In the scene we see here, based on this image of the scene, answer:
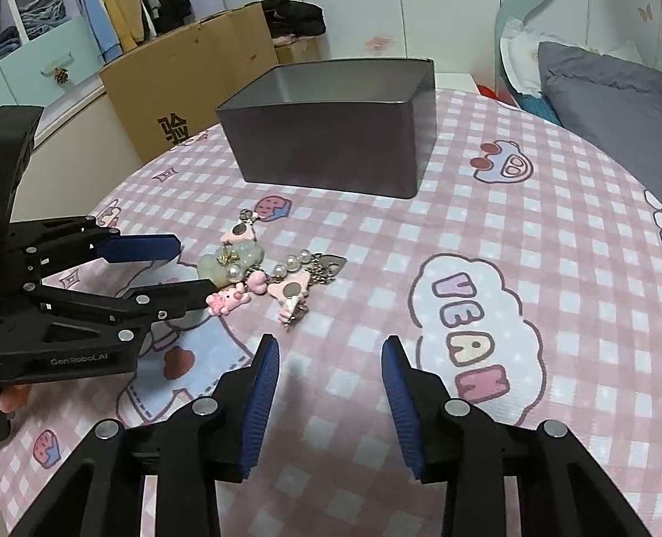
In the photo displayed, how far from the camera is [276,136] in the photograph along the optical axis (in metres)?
0.21

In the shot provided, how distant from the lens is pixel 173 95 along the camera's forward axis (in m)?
0.74

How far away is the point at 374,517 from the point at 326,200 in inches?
7.31

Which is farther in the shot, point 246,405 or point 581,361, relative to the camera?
point 581,361

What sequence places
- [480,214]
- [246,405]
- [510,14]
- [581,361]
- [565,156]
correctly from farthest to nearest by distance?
[510,14], [565,156], [480,214], [581,361], [246,405]

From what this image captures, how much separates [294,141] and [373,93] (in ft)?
0.24

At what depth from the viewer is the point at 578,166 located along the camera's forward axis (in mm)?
203

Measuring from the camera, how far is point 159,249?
20.5 cm

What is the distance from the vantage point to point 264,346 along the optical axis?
11.1 centimetres

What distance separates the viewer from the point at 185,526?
0.04 m

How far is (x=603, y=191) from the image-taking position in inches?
7.14

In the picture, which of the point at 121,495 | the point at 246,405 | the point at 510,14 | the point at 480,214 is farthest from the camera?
the point at 510,14

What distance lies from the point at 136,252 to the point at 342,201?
141 millimetres

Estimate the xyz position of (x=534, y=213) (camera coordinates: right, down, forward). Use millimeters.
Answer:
(127, -34, 181)

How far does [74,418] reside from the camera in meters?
0.14

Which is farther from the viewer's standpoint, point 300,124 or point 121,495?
point 300,124

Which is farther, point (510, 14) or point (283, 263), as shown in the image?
point (510, 14)

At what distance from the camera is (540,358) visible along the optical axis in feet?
0.41

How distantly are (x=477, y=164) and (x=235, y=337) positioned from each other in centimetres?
19.9

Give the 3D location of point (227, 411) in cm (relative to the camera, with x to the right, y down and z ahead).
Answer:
(-2.7, 3.7, 7.9)

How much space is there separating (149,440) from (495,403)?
0.410 feet

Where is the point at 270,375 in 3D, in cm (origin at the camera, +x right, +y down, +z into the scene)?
(-2.0, 3.6, 10.7)

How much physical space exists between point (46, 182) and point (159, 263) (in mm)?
806
